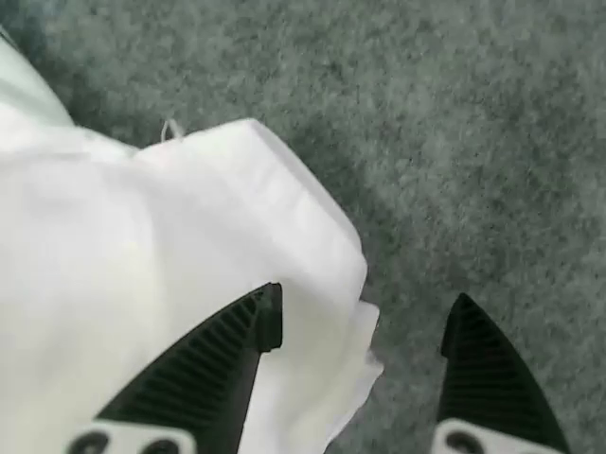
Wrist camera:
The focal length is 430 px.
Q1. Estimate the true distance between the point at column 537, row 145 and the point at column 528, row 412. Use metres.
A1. 0.113 metres.

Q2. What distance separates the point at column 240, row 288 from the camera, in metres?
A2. 0.145 metres.

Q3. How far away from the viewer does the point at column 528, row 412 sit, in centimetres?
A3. 7.8 centimetres.

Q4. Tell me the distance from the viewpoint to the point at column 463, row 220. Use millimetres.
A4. 164 millimetres.

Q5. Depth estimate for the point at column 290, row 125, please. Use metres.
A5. 0.150 metres.

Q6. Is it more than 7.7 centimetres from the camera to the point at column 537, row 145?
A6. Yes.

